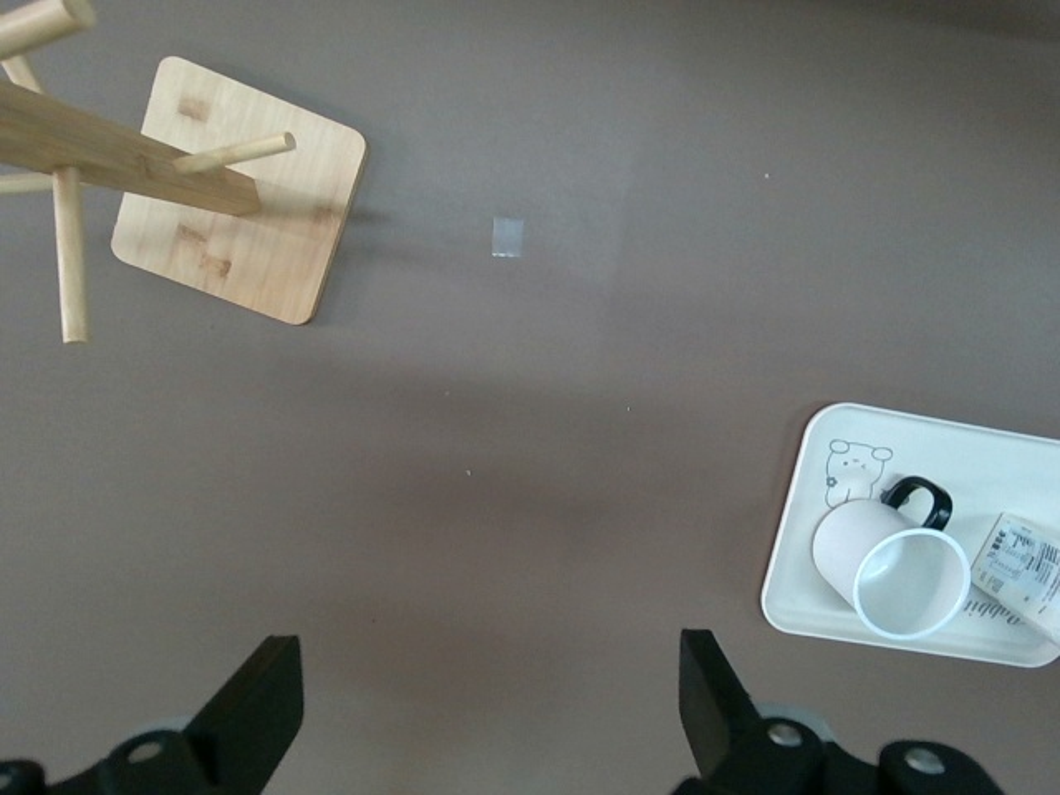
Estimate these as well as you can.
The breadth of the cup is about 96 mm.
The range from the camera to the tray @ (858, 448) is 565 mm.
